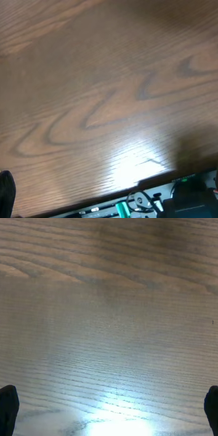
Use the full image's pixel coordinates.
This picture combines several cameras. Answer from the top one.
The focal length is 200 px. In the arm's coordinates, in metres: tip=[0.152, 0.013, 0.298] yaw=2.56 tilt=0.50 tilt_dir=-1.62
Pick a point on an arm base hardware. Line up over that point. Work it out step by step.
Arm base hardware: at (191, 200)
Spot straight below the gripper: (152, 127)
Gap right in the image ≈ 0.059 m
Gap up in the image ≈ -0.079 m
Image right, in the arm's axes = (cos(yaw), sin(yaw)) = (cos(2.56), sin(2.56)) = (-0.836, 0.549)
Image up, in the arm's axes = (-sin(yaw), cos(yaw)) = (-0.549, -0.836)
Move = gap right · image right + gap up · image up = 0.059 · (-0.836, 0.549) + (-0.079) · (-0.549, -0.836) = (-0.006, 0.098) m
New position = tip + move = (0.152, 0.013) + (-0.006, 0.098) = (0.146, 0.111) m
Length of the move = √((-0.006)² + 0.098²) = 0.098 m
Lined up to begin with (within 0.02 m)? 0.098 ≥ 0.02, so no
